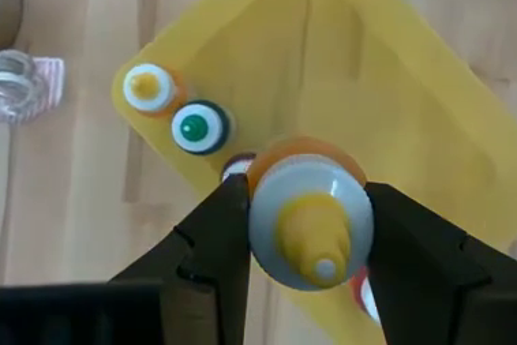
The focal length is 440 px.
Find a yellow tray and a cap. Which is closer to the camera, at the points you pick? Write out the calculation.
Yellow tray: at (304, 47), depth ≈ 35.0 cm
Cap: at (314, 240), depth ≈ 8.3 cm
Compare the depths: 8.3 < 35.0
Answer: cap
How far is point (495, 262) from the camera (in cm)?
6.5
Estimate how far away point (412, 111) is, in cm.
34.9
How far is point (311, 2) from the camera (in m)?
0.351
